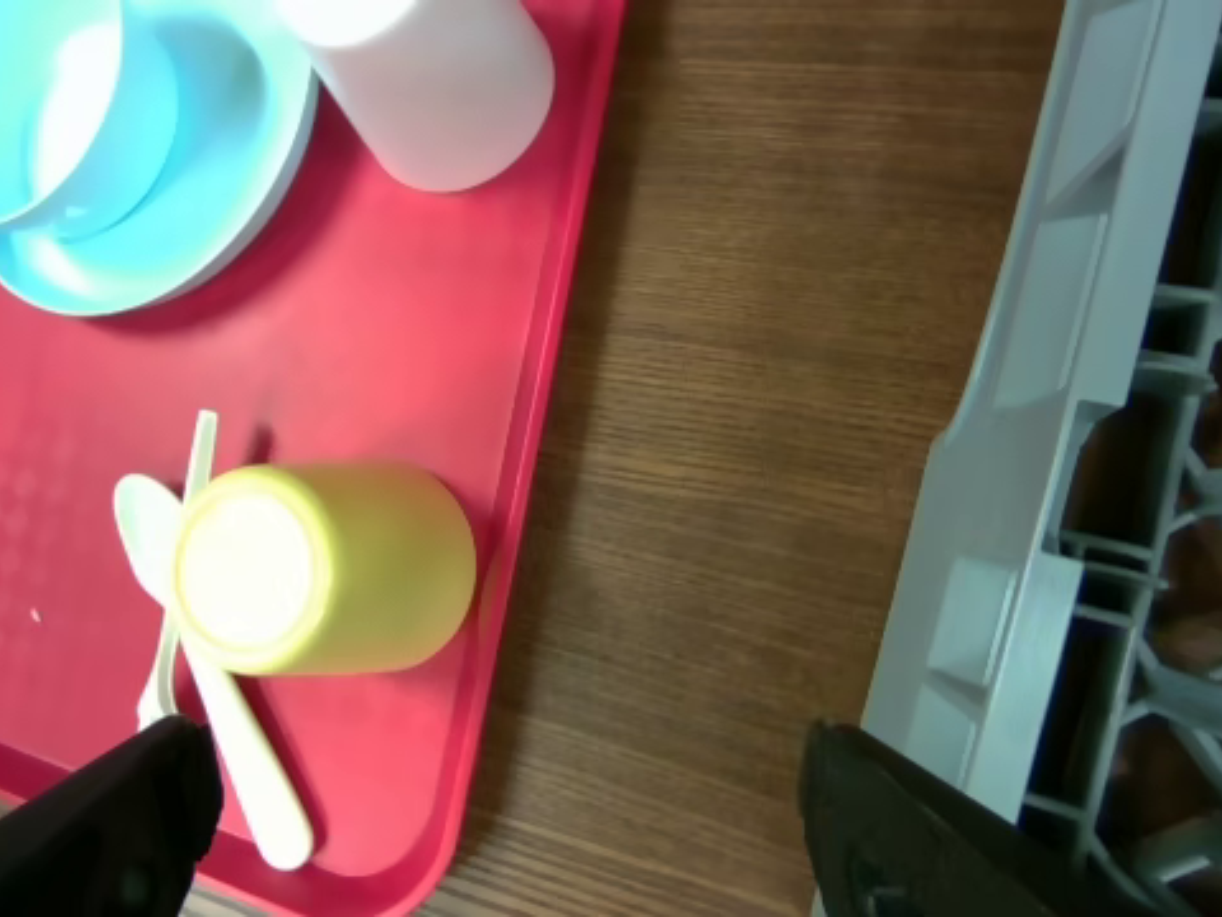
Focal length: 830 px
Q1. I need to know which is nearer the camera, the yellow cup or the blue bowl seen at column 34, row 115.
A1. the yellow cup

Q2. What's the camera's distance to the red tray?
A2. 312 mm

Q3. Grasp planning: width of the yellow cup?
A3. 58 mm

